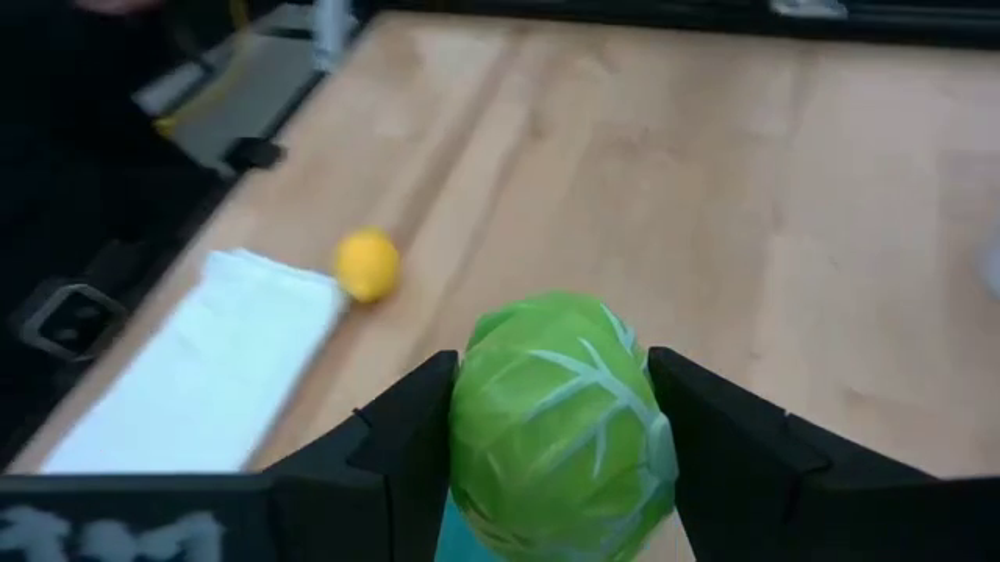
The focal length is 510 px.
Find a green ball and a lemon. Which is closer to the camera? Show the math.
Green ball: at (564, 459), depth: about 7.4 cm
Lemon: at (366, 256), depth: about 32.6 cm
Compare the depths: 7.4 < 32.6
Closer to the camera: green ball
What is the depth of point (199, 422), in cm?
31.3
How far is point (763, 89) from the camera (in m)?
0.399
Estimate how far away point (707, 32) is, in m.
0.449
